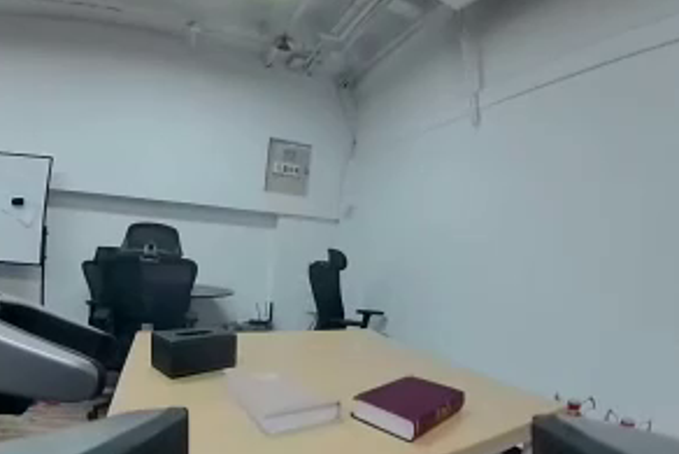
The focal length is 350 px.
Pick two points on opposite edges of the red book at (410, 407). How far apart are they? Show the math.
True span ≈ 17.1 cm
Opposite edges: (364, 392), (444, 419)
Apparent span = √((444 - 364)² + (419 - 392)²) = 84 px
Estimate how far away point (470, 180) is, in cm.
219.0
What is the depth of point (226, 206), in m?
3.135
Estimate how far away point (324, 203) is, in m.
3.600
